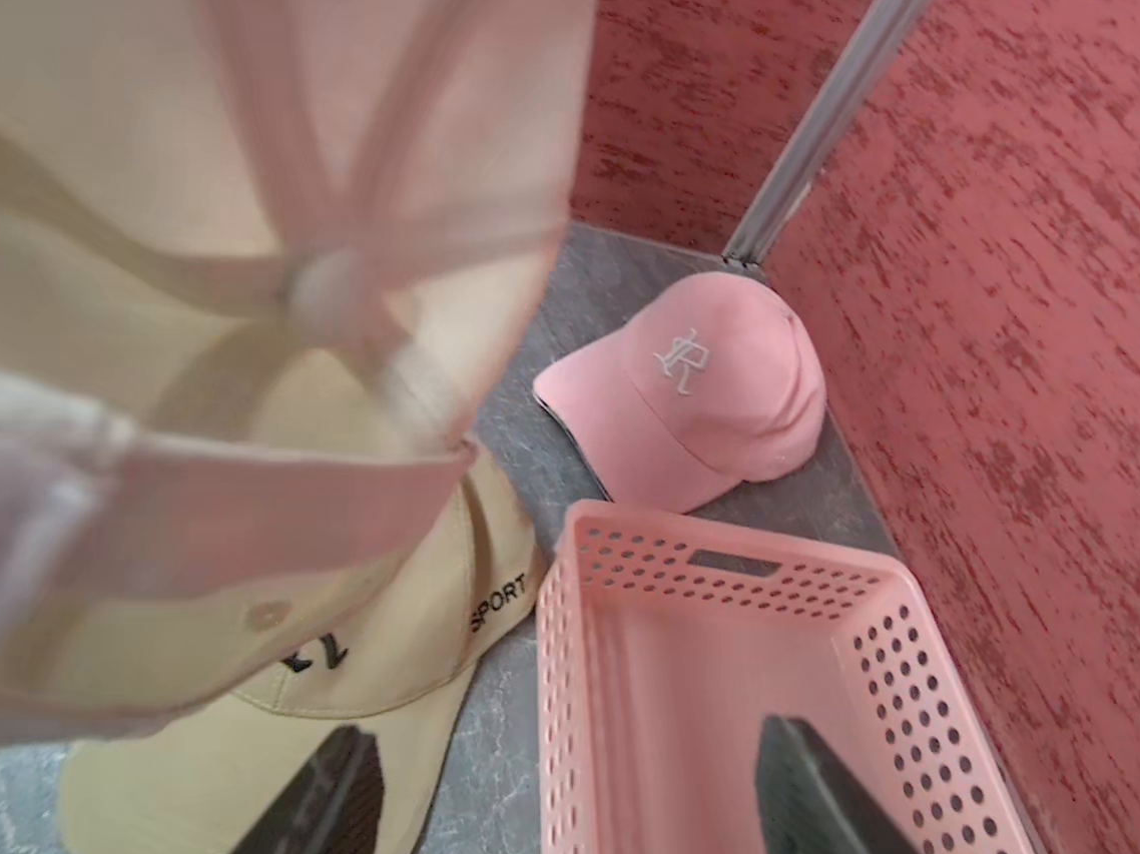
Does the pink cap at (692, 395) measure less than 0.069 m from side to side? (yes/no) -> no
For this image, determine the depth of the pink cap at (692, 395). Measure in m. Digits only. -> 0.527
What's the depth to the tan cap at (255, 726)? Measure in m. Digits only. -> 0.312
